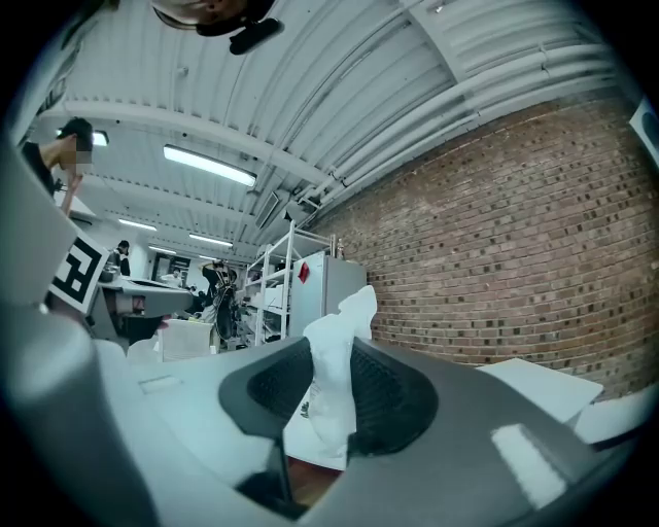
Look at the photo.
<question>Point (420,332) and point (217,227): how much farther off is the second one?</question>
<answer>104.8 inches</answer>
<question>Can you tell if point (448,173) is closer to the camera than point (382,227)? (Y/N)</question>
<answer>Y</answer>
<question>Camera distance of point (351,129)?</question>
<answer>54.2 inches</answer>
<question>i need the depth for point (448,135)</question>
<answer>37.7 inches</answer>
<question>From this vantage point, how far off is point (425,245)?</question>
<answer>44.2 inches</answer>
